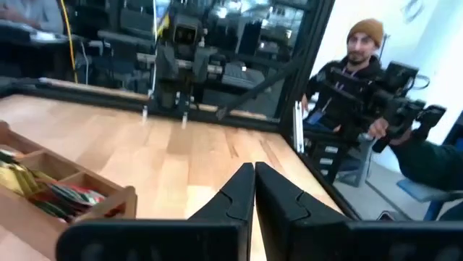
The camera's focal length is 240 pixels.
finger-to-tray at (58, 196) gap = 23.5cm
